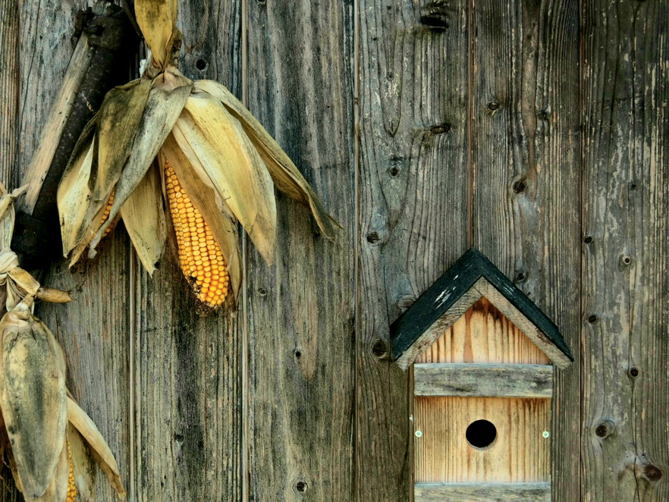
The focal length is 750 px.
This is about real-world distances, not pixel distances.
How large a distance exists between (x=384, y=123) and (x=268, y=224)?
309mm

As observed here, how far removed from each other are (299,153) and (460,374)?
1.41ft

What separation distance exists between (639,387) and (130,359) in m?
0.82

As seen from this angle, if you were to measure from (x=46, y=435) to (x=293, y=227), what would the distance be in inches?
19.3

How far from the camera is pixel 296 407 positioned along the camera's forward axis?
1222 mm

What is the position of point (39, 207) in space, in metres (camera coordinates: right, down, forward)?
(-0.45, -0.07, 1.10)

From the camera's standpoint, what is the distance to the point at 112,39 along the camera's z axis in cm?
111

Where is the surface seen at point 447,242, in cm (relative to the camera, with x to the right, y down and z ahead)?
(18, -1, 124)

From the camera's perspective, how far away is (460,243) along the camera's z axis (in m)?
1.24

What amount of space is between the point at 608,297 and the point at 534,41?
0.43 metres

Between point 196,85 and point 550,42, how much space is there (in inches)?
22.8

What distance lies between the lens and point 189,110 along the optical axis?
3.41 feet

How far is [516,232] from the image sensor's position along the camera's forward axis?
1.25 metres

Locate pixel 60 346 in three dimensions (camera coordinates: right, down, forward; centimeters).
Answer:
(-43, 15, 116)

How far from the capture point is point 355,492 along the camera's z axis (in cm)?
123

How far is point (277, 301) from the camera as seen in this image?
4.00ft

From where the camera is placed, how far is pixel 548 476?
1.08m

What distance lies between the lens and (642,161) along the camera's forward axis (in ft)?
4.18
